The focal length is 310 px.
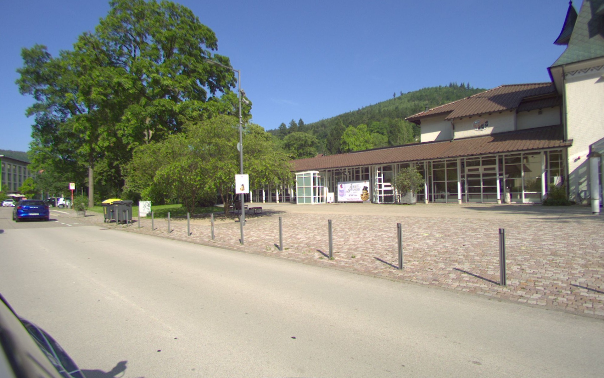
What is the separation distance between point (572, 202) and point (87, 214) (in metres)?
38.0

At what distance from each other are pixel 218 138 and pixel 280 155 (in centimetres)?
392

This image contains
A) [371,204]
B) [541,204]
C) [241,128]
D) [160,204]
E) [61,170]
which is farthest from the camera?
[61,170]

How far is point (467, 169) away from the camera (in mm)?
22946

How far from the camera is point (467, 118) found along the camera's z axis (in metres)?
26.1

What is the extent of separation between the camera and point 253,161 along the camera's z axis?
16.2 meters

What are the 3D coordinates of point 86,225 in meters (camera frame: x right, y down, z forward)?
(-13.75, 2.37, 20.45)

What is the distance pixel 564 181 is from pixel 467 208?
6.54 m

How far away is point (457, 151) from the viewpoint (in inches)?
904

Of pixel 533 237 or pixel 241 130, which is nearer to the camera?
pixel 533 237

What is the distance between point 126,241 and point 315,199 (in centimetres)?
1997

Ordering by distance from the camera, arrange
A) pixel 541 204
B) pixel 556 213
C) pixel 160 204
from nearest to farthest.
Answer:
pixel 556 213
pixel 541 204
pixel 160 204

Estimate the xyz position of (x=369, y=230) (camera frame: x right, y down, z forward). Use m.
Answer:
(2.63, 1.51, 11.41)

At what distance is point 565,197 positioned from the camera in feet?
57.0

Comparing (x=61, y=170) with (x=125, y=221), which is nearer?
(x=125, y=221)

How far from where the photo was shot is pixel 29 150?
237ft

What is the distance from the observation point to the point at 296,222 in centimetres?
1534

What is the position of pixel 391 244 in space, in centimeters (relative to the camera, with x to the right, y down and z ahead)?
(262, 152, 873)

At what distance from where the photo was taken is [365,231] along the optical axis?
11167mm

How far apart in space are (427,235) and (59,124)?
45982mm

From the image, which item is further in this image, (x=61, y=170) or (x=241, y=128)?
(x=61, y=170)

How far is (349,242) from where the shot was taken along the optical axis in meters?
9.38

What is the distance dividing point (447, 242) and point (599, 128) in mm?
16127
